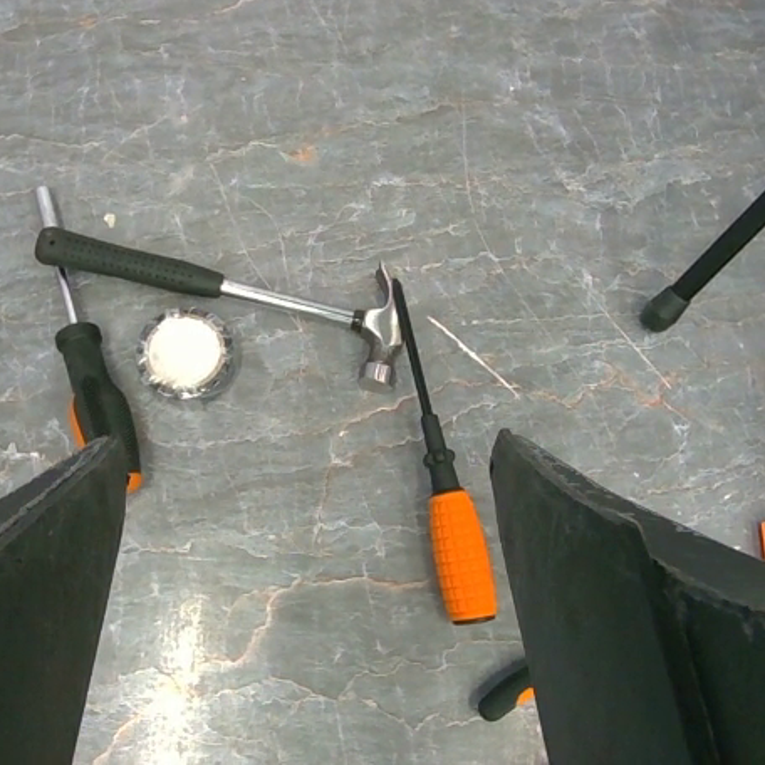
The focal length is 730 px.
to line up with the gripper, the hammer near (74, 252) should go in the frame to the right.
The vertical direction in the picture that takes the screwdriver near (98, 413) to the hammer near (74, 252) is up.
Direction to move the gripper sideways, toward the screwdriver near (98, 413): left.
